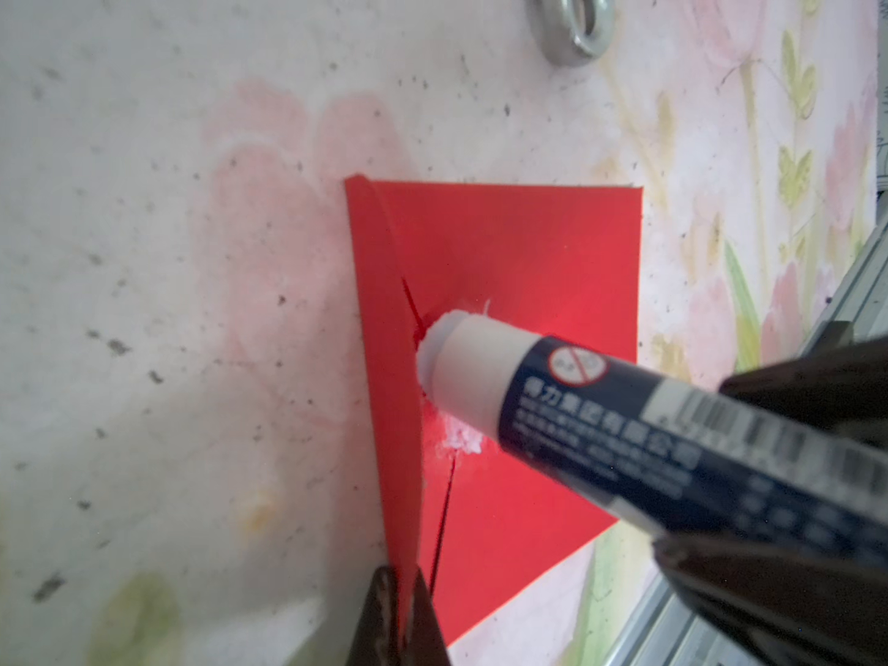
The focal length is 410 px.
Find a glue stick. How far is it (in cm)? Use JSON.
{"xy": [680, 457], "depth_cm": 6.1}
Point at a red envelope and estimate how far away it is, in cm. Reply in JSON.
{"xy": [525, 253], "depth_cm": 11.3}
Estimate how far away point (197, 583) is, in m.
0.075
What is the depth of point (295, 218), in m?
0.079
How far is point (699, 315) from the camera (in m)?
0.176
